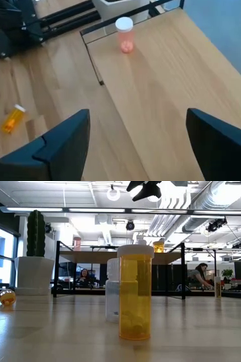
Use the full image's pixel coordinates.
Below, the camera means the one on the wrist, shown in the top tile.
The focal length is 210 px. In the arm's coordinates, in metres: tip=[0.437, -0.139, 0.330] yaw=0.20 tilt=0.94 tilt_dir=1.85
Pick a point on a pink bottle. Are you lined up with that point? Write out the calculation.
Pink bottle: at (124, 34)
Spot straight below the gripper: (146, 175)
Error right in the image ≈ -0.021 m
Error up in the image ≈ 0.192 m
Image right, in the arm's axes = (cos(yaw), sin(yaw)) = (cos(0.20), sin(0.20)) = (0.980, 0.199)
Image up, in the arm's axes = (-sin(yaw), cos(yaw)) = (-0.199, 0.980)
Move = error right × image right + error up × image up = -0.021 × (0.980, 0.199) + 0.192 × (-0.199, 0.980) = (-0.059, 0.184) m
New position = tip + move = (0.437, -0.139) + (-0.059, 0.184) = (0.378, 0.045) m
Length of the move = √((-0.059)² + 0.184²) = 0.193 m
Lined up (within 0.02 m)? 0.193 ≥ 0.02, so no
